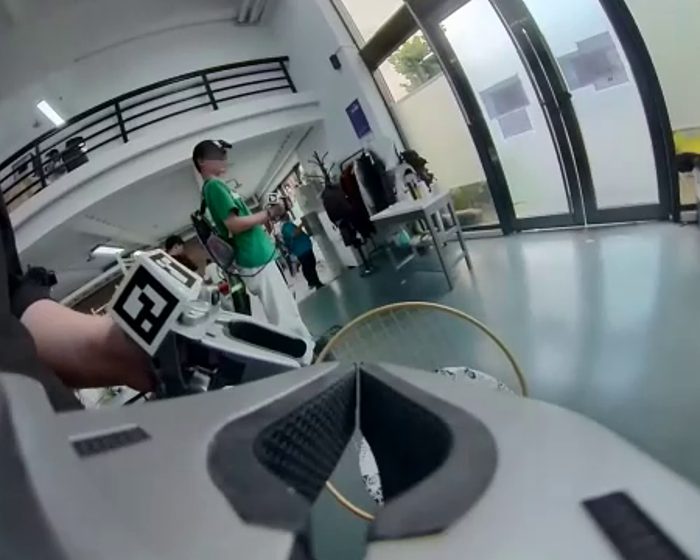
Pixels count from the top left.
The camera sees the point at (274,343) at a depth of 10in.
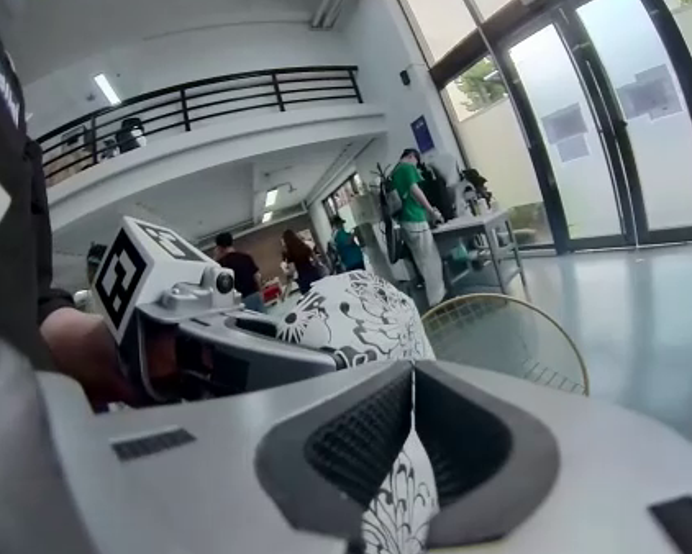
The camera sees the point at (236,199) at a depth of 186in.
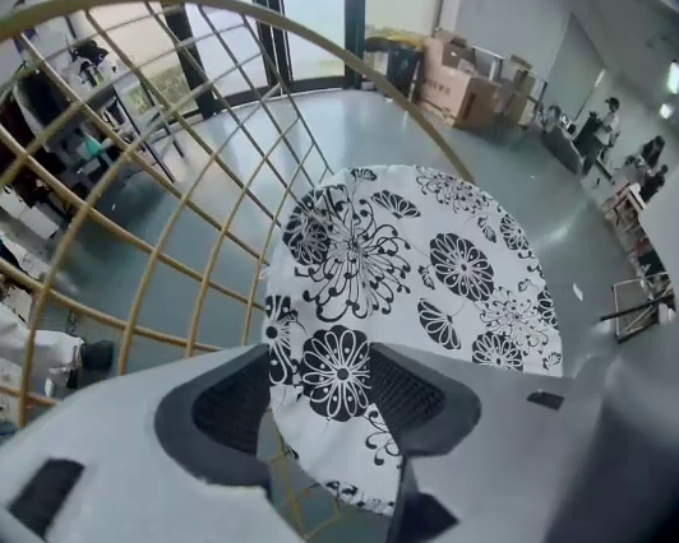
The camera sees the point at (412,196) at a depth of 10in.
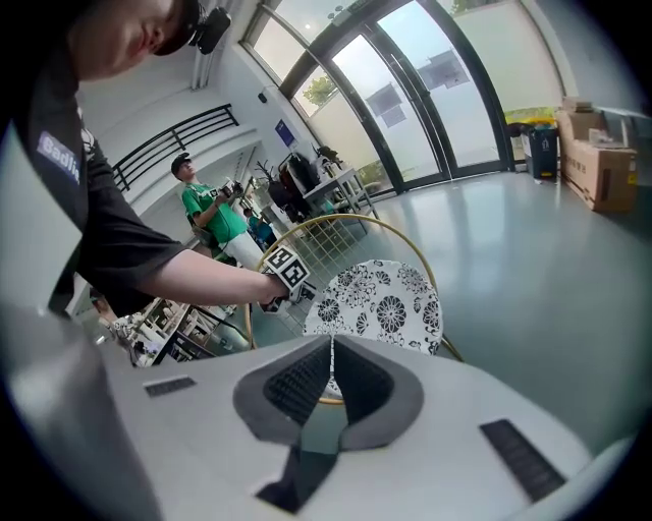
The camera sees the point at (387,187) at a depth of 93in.
